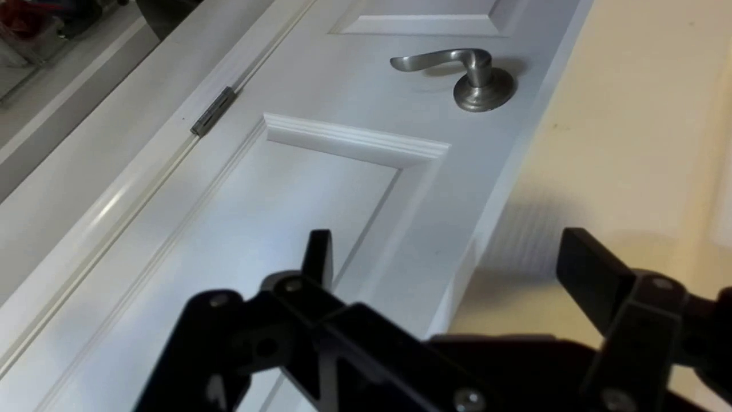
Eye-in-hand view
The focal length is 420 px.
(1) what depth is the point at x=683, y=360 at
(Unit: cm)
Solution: Around 11.5 cm.
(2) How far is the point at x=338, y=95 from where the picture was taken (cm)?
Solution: Around 59.0 cm.
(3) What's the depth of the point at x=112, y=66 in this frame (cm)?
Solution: Around 230.1 cm.
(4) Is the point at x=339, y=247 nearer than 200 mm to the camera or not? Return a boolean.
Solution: False
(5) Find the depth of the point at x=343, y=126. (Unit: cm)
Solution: Around 54.7 cm.
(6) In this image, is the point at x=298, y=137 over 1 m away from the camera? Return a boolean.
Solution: False
